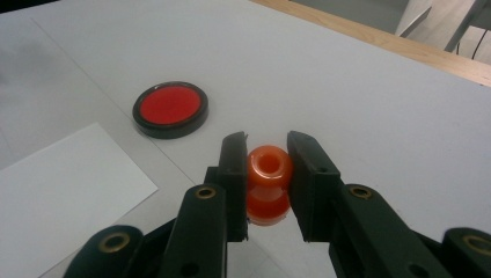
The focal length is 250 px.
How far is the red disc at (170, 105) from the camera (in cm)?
23.3
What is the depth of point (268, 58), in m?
0.311
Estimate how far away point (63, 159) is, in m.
0.206
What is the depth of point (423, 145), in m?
0.215
